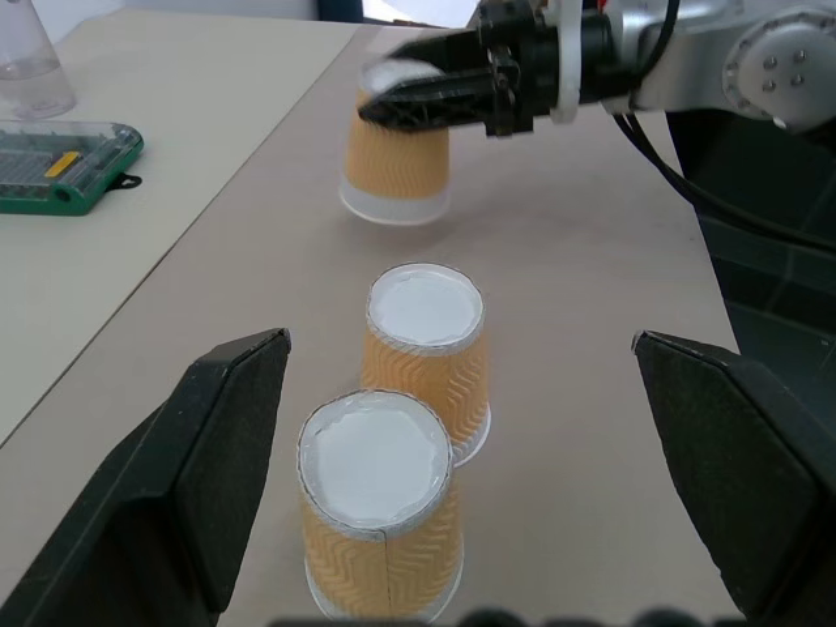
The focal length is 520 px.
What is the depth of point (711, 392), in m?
0.077
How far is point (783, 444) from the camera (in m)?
0.063
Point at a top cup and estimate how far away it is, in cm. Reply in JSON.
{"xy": [396, 173], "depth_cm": 32.9}
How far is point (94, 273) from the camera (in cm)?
35.7
